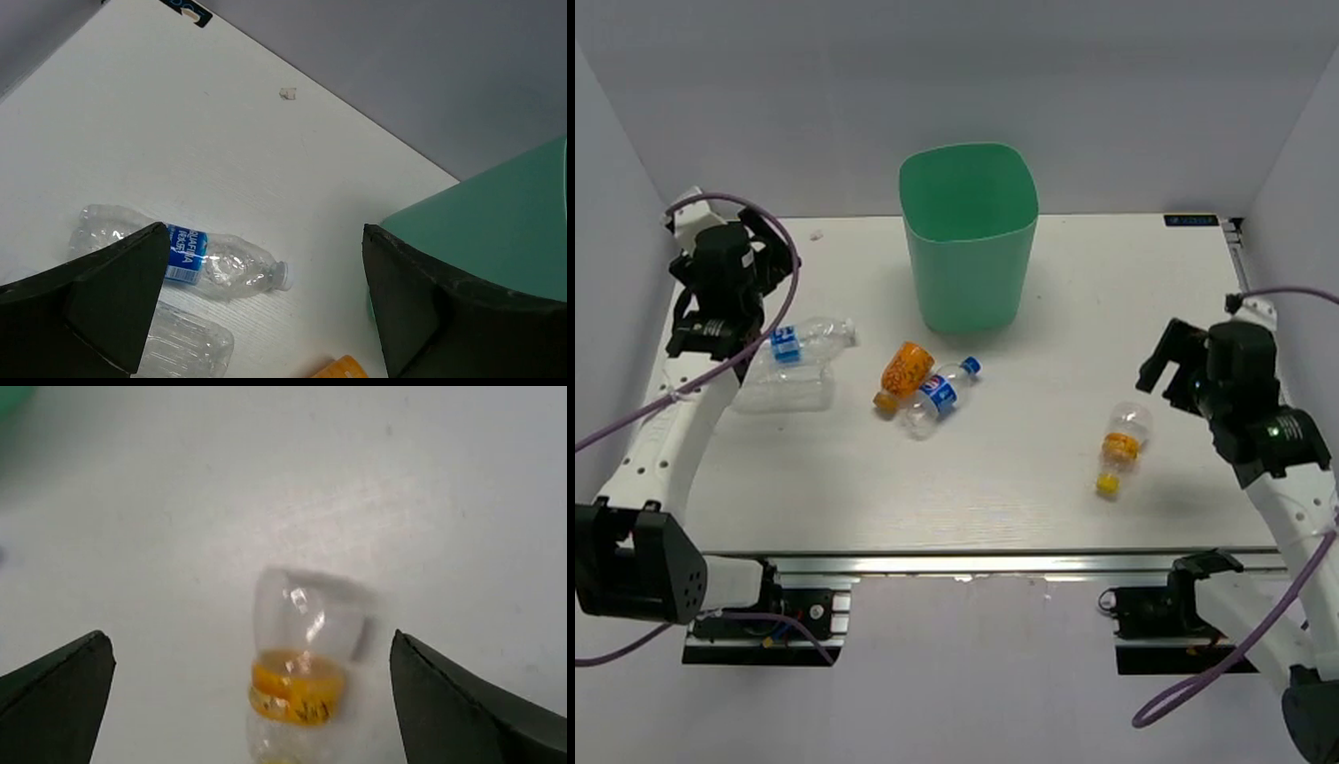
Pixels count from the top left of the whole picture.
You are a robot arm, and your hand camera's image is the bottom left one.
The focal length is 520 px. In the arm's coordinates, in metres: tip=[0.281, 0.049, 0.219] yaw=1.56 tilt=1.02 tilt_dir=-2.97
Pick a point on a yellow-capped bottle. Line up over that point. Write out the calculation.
Yellow-capped bottle: pixel (301, 684)
Spot straight below the gripper: (347, 644)
Gap right in the image ~ -0.021 m
Gap up in the image ~ -0.023 m
Image right, in the arm's axes = (cos(yaw), sin(yaw)) = (cos(1.56), sin(1.56)) = (0.011, 1.000)
Image up, in the arm's axes = (-sin(yaw), cos(yaw)) = (-1.000, 0.011)
Move = gap right * image right + gap up * image up = -0.021 * (0.011, 1.000) + (-0.023) * (-1.000, 0.011) = (0.023, -0.021) m
Target = tip + move = (0.281, 0.049) + (0.023, -0.021) = (0.304, 0.028) m
Distance to move = sqrt(0.023**2 + (-0.021)**2) = 0.031 m
Lined up to begin with (within 0.02 m)? 0.031 >= 0.02, so no
